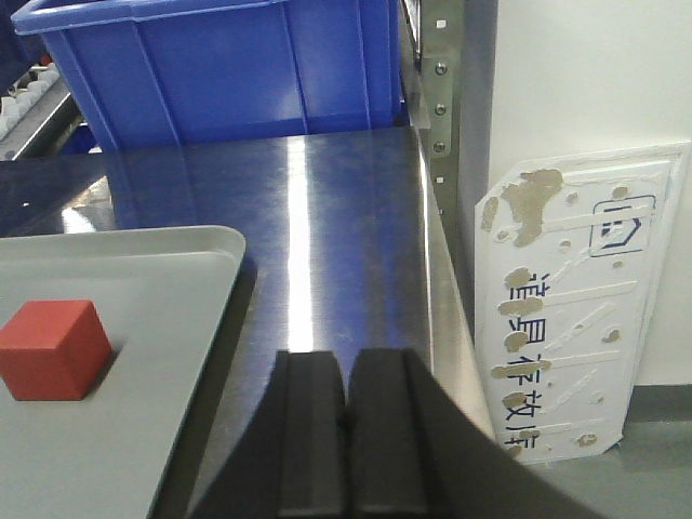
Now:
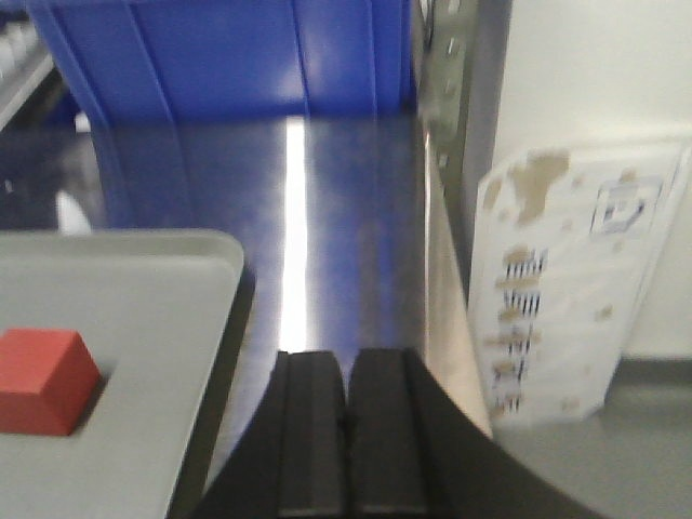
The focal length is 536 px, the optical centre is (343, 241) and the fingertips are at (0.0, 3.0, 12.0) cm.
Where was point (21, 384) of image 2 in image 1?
[38, 342]
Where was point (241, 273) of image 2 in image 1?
[242, 258]
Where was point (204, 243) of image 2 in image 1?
[207, 236]
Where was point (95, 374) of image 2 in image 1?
[107, 346]
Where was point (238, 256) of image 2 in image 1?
[240, 245]
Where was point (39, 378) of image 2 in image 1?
[55, 337]
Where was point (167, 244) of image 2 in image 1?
[172, 239]
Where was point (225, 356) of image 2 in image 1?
[225, 335]
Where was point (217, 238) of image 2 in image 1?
[220, 230]
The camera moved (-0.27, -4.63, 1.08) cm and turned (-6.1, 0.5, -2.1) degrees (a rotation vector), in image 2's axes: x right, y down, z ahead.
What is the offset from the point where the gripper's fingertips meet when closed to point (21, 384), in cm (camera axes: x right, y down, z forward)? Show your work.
In image 1: (38, 342)
Lens distortion: small
With the camera's turn undone = (38, 342) rotated by (6.1, -0.5, 2.1) degrees = (33, 273)
Disparity in y = 273 - 384 = -111 px
Pixels from centre = 273 - 241 = 32 px
Depth = (focal length · move down - pixels from centre · move ahead) / disparity = (536 · (-4.63) - 32 · 1.08) / (-111) = (-2481.68 - 34.56) / (-111) = -2516.24 / (-111) = 22.7 cm
Right of the camera ≈ -13.5 cm
Down from the camera ≈ 5.9 cm
From the fingertips = (right, down, depth) - fingertips = (-13.5, 5.9, 22.7) - (0.0, 3.0, 12.0) = (-13.5, 2.9, 10.7) cm
Between the fingers? no
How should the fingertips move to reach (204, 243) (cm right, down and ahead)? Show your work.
In image 1: (207, 236)
Lens distortion: small
With the camera's turn undone = (207, 236) rotated by (6.1, -0.5, 2.1) degrees = (202, 173)
Disparity in y = 173 - 243 = -70 px
Pixels from centre = 173 - 241 = -68 px
Depth = (focal length · move down - pixels from centre · move ahead) / disparity = (536 · (-4.63) - (-68) · 1.08) / (-70) = (-2481.68 - (-73.44)) / (-70) = -2408.24 / (-70) = 34.4 cm
Right of the camera = (x - centre x) · depth / focal length = (204 - 343) · 34.4 / 536 = -8.9 cm
Down from the camera = (y - centre y) · depth / focal length = (243 - 241) · 34.4 / 536 = 0.1 cm
From the fingertips = (right, down, depth) - fingertips = (-8.9, 0.1, 34.4) - (0.0, 3.0, 12.0) = (-8.9, -2.9, 22.4) cm
Between the fingers? no
